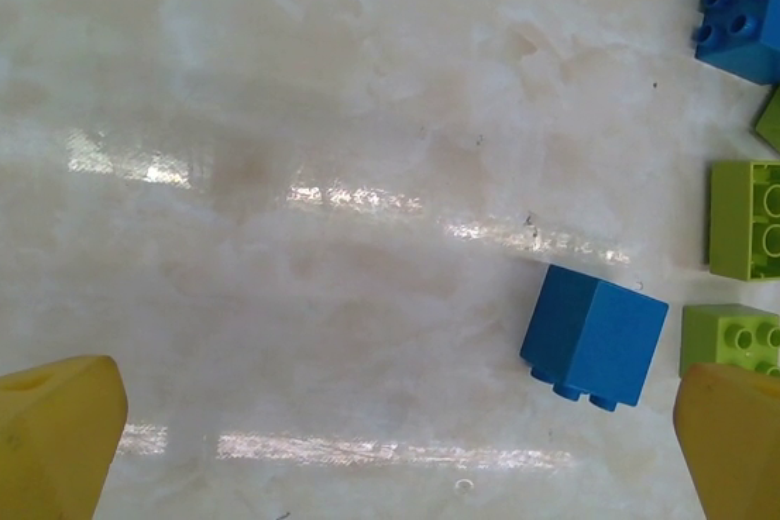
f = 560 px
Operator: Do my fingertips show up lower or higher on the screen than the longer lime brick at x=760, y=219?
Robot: lower
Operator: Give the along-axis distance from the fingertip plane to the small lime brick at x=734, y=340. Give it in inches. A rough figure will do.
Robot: 4
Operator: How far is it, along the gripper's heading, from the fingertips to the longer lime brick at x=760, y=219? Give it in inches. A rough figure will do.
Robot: 5
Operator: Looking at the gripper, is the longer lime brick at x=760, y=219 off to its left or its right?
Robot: right
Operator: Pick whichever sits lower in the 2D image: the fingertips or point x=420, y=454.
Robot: point x=420, y=454
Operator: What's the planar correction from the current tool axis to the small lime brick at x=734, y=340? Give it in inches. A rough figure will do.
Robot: right: 5; down: 3
